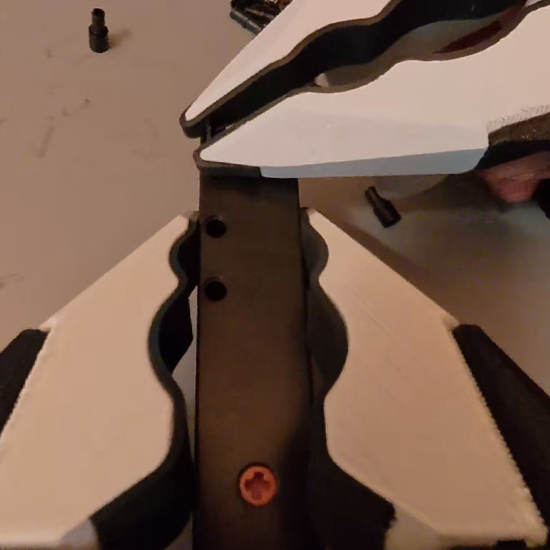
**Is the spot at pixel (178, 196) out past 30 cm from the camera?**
No.

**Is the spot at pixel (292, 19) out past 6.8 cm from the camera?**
Yes.

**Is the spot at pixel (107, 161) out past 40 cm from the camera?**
No.

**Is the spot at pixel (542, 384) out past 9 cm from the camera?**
Yes.

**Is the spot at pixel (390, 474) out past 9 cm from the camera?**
No.

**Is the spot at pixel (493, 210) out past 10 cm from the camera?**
Yes.

